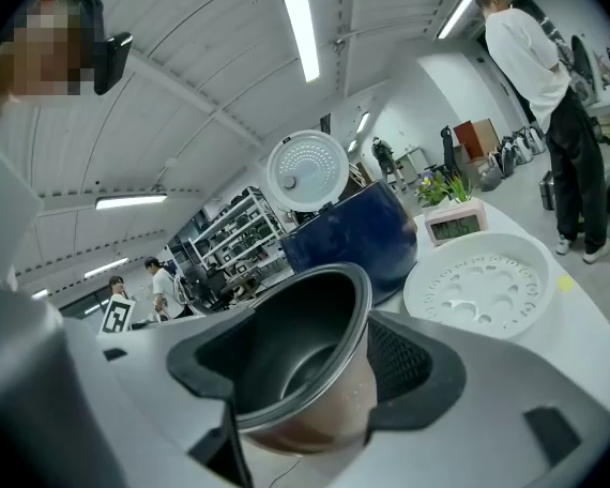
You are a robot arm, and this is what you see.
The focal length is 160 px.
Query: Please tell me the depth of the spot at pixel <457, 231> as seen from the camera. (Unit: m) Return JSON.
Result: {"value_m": 0.27}
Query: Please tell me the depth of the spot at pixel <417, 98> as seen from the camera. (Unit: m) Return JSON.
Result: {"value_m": 1.97}
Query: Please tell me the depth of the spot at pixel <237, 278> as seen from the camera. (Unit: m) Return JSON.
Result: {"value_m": 3.33}
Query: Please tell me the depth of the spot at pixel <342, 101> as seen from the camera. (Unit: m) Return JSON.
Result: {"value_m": 2.51}
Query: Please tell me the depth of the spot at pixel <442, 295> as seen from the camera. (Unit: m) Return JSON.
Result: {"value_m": 0.20}
